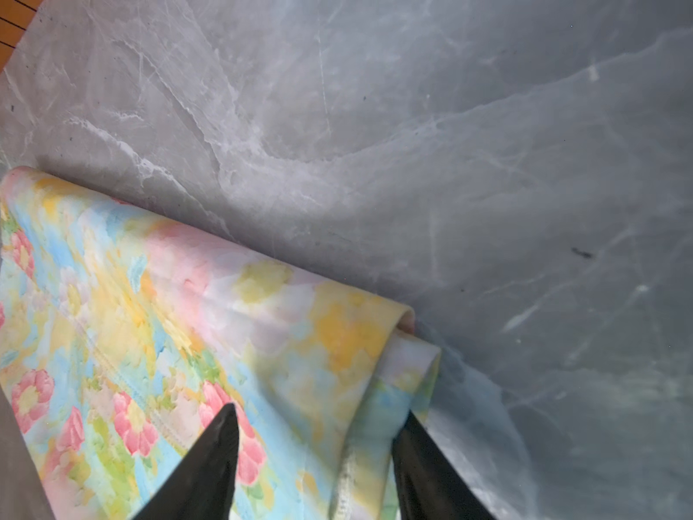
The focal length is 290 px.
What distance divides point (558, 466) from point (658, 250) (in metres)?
0.063

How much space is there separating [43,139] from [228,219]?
266mm

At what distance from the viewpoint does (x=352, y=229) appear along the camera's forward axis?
0.391ft

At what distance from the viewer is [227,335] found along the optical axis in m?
0.103

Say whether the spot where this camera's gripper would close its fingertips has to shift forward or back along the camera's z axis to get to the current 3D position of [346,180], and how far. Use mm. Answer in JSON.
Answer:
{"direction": "forward", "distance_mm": 24}

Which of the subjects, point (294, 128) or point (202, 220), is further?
point (202, 220)

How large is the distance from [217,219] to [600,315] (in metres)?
0.157

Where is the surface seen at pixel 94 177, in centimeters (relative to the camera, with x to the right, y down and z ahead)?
(-19.9, -6.0, 20.7)

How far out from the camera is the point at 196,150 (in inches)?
6.17

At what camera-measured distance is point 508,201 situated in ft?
0.320

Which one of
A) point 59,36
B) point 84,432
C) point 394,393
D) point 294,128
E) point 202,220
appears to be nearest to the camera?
point 394,393

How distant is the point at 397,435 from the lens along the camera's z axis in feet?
0.281

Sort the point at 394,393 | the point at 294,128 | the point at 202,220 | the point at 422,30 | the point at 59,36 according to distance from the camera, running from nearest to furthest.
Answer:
the point at 394,393 < the point at 422,30 < the point at 294,128 < the point at 202,220 < the point at 59,36

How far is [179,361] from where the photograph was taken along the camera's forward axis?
144 millimetres

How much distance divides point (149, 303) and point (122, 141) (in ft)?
0.425

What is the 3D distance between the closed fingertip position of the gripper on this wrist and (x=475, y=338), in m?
0.058

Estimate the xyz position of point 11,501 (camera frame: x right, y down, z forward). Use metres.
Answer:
(-0.389, 0.262, 0.301)

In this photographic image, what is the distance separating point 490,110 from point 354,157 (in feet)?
0.157

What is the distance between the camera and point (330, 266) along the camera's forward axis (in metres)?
0.123

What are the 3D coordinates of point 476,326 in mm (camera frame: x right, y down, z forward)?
(42, 21, 102)

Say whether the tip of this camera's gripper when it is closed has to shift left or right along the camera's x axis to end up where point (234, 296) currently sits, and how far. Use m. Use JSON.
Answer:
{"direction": "left", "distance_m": 0.031}

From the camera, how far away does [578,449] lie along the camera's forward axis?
93mm

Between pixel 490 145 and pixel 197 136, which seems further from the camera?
pixel 197 136

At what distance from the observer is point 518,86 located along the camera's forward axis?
9.5 cm

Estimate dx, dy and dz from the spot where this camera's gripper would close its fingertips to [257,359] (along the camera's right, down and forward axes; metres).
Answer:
(-0.020, -0.017, 0.001)

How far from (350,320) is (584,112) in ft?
0.283

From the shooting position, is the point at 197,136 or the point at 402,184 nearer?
the point at 402,184
